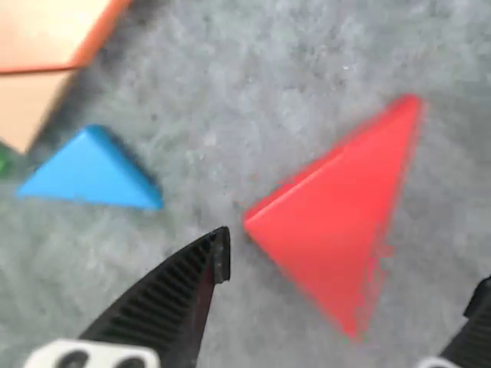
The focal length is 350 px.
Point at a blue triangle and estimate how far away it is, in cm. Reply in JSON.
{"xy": [92, 180], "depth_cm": 11.5}
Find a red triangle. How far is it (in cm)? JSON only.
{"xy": [337, 230], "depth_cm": 12.4}
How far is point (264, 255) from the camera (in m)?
0.14
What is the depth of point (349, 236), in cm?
12.5
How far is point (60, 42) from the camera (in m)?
0.09
